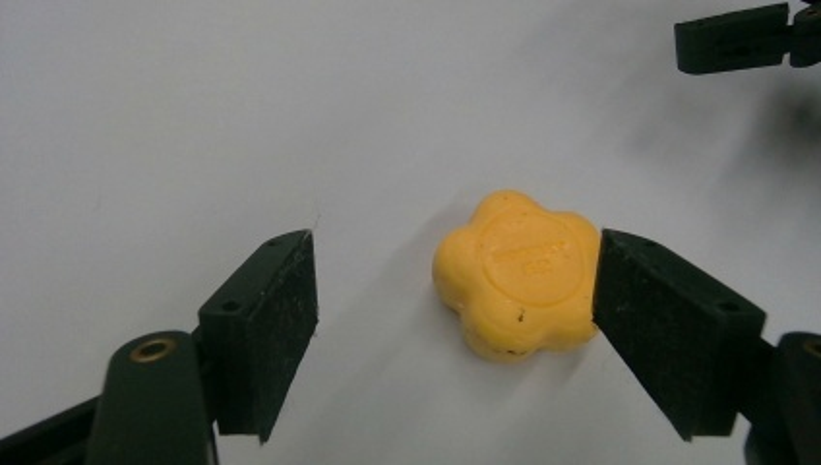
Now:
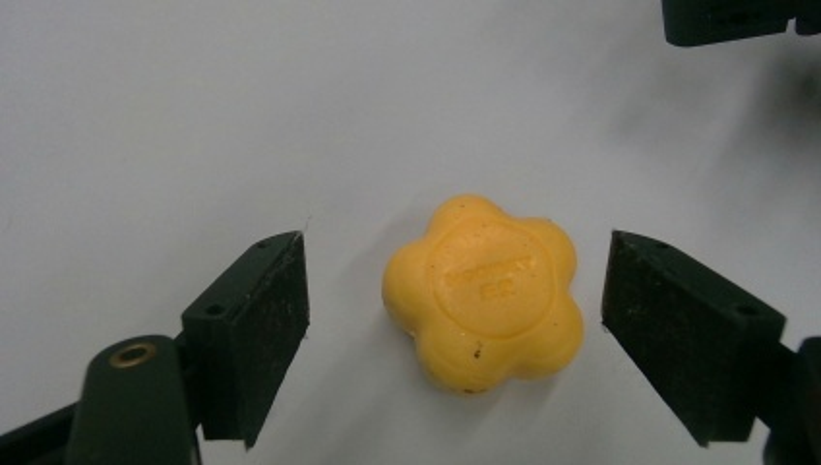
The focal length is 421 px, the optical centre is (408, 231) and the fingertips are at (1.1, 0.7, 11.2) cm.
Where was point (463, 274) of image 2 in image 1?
[507, 253]
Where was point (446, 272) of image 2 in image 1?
[493, 250]
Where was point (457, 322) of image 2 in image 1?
[503, 292]
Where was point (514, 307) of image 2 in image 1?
[551, 281]
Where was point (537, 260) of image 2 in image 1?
[569, 245]
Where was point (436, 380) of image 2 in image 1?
[481, 344]
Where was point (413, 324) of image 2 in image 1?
[462, 295]
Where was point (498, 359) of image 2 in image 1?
[538, 324]
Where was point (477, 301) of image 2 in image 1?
[519, 275]
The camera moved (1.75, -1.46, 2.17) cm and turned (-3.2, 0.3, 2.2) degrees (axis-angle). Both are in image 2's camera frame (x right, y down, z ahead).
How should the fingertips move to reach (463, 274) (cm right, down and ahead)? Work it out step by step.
In image 1: (507, 253)
Lens distortion: small
With the camera's turn undone = (507, 253) rotated by (3.2, -0.3, -2.2) degrees = (505, 226)
Shift in y = 226 − 274 = -48 px
Pixels from centre = 226 − 231 = -5 px
Depth = (focal length × move down − pixels from centre × move ahead) ÷ shift = (421 × (-1.46) − (-5) × 2.17) ÷ (-48) = (-614.66 − (-10.85)) ÷ (-48) = -603.81 ÷ (-48) = 12.6 cm
Right of the camera = (x − centre x) × depth ÷ focal length = (463 − 408) × 12.6 ÷ 421 = 1.6 cm
Down from the camera = (y − centre y) × depth ÷ focal length = (274 − 231) × 12.6 ÷ 421 = 1.3 cm
Offset = (right, down, depth) − fingertips = (1.6, 1.3, 12.6) − (1.1, 0.7, 11.2) = (0.5, 0.6, 1.4) cm
Between the fingers? maybe
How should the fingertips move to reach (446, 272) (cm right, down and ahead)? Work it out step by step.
In image 1: (493, 250)
Lens distortion: small
With the camera's turn undone = (493, 250) rotated by (3.2, -0.3, -2.2) degrees = (491, 223)
Shift in y = 223 − 272 = -49 px
Pixels from centre = 223 − 231 = -8 px
Depth = (focal length × move down − pixels from centre × move ahead) ÷ shift = (421 × (-1.46) − (-8) × 2.17) ÷ (-49) = (-614.66 − (-17.36)) ÷ (-49) = -597.3 ÷ (-49) = 12.2 cm
Right of the camera = (x − centre x) × depth ÷ focal length = (446 − 408) × 12.2 ÷ 421 = 1.1 cm
Down from the camera = (y − centre y) × depth ÷ focal length = (272 − 231) × 12.2 ÷ 421 = 1.2 cm
Offset = (right, down, depth) − fingertips = (1.1, 1.2, 12.2) − (1.1, 0.7, 11.2) = (0.0, 0.5, 1.0) cm
Between the fingers? maybe
